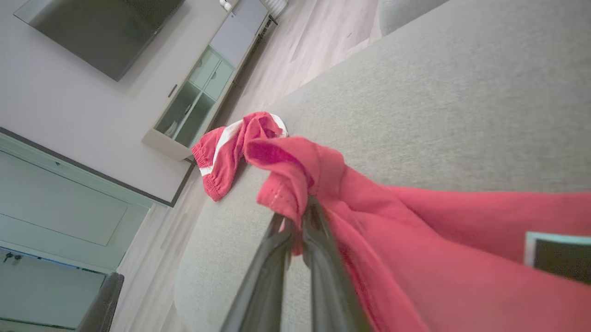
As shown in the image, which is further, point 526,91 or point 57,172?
point 57,172

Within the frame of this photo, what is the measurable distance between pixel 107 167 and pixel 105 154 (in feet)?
0.348

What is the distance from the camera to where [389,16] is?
0.457m

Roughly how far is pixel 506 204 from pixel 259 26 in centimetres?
305.7

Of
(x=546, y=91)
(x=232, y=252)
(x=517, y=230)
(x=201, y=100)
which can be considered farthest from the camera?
(x=201, y=100)

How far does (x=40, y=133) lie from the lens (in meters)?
1.543

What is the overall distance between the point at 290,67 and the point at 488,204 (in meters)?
1.797

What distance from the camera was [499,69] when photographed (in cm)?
16.3

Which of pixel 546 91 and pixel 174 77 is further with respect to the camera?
pixel 174 77

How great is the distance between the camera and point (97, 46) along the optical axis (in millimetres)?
1736

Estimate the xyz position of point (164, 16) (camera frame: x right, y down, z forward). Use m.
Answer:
(-1.248, -1.593, 2.098)

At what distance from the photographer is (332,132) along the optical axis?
27.5cm

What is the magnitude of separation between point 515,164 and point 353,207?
100 mm

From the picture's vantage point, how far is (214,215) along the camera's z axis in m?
0.438

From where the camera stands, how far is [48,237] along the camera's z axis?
2105mm

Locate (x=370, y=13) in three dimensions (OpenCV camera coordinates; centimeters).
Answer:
(40.5, -92.0, 119.7)

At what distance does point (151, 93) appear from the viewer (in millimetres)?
2051

